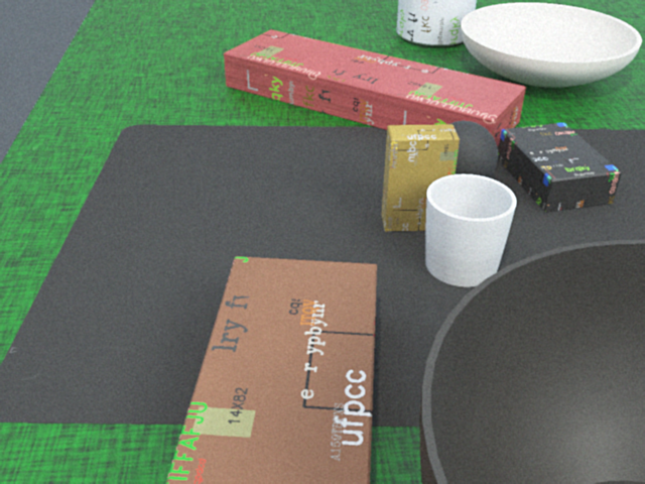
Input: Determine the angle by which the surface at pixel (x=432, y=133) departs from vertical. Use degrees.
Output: 89
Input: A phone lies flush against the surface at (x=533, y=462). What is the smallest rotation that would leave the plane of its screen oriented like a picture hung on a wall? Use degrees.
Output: 45
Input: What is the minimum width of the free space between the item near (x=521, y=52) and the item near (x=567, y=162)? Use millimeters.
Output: 69
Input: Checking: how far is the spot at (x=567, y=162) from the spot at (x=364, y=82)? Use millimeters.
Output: 150
